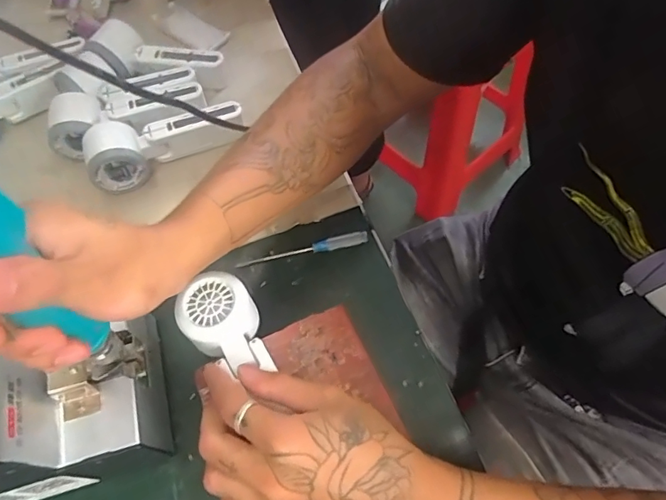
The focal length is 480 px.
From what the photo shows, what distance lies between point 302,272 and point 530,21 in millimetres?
282

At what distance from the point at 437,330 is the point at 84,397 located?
388 millimetres

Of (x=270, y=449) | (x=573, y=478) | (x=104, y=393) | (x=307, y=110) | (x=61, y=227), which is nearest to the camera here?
(x=61, y=227)

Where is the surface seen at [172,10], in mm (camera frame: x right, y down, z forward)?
(-209, -312, 609)

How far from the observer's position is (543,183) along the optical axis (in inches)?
17.33

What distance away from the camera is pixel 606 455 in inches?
19.57

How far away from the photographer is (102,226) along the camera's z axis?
249 mm

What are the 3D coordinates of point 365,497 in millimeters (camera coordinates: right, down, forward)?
(18, 144, 280)

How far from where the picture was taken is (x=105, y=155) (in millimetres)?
454

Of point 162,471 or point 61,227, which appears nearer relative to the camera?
point 61,227

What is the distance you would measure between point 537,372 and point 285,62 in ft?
1.507

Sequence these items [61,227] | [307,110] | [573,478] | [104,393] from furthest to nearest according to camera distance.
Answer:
[573,478] → [307,110] → [104,393] → [61,227]

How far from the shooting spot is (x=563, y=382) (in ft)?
1.635

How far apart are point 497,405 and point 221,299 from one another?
0.365 meters

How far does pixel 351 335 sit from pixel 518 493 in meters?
0.153

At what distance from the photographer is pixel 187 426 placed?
39.5cm

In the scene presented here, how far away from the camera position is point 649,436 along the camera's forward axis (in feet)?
1.594

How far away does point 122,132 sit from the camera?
490 mm

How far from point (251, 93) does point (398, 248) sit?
0.270 m

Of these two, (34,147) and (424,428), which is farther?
(34,147)

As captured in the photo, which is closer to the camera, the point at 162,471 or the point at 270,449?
the point at 270,449

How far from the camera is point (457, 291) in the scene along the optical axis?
0.580 meters

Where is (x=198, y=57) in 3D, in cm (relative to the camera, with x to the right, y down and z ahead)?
(-15.4, -21.9, 53.5)
